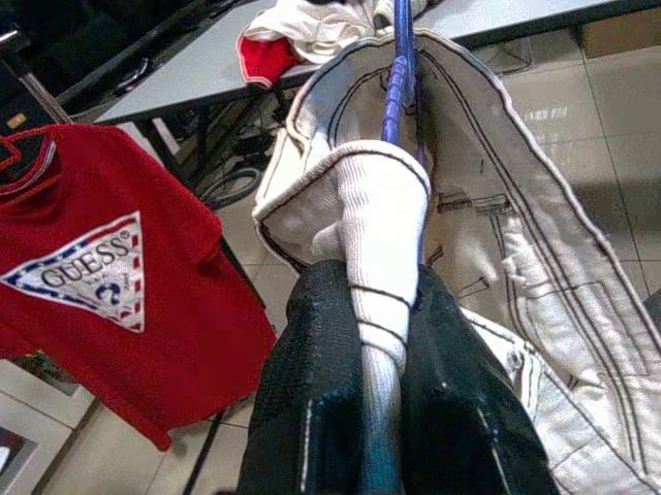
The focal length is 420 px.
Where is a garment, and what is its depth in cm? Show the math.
Location: (120, 284)
Endpoints: (70, 371), (179, 184)
Size in pixels = √((179 − 70)² + (371 − 184)²) = 216 px
Actual size ≈ 38.5 cm
Distance from the camera = focal length × actual size / size in pixels = 420 × 38.5 / 216 = 74.9 cm
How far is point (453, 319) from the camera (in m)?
0.068
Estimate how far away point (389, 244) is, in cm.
7.4
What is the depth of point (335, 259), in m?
0.079
